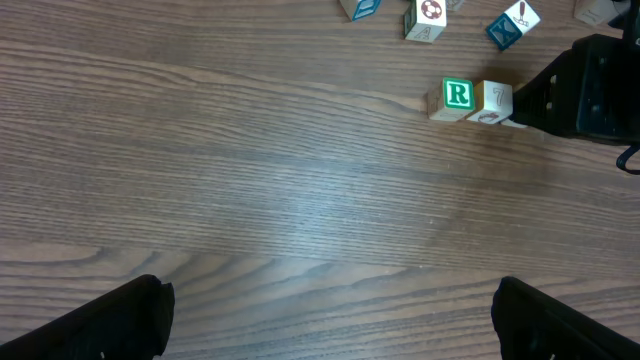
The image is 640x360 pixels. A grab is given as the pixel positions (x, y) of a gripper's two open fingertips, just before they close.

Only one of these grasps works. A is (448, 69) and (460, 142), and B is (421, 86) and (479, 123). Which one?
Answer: A

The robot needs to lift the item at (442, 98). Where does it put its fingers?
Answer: [[440, 72], [440, 138]]

